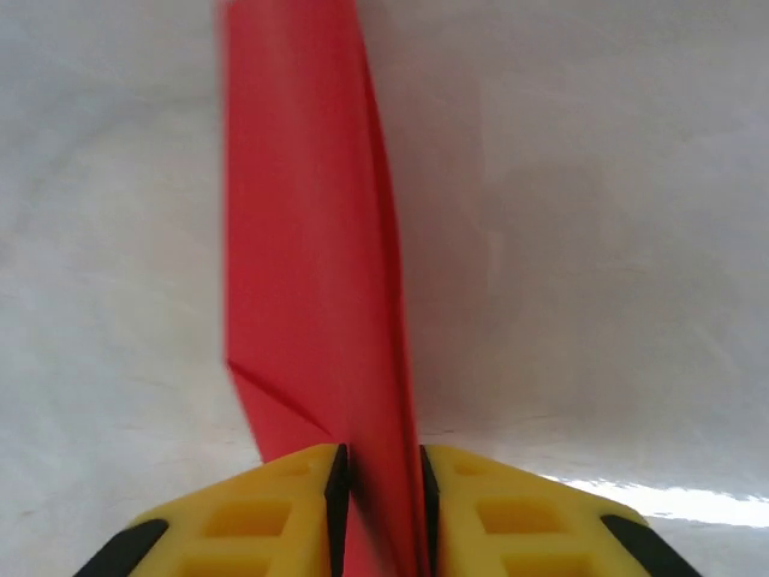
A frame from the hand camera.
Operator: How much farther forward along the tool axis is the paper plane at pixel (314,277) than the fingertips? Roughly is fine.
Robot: 0.05 meters
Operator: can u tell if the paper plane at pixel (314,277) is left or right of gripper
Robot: left
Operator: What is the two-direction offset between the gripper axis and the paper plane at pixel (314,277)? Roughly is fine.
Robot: 0.02 meters to the left, 0.02 meters up
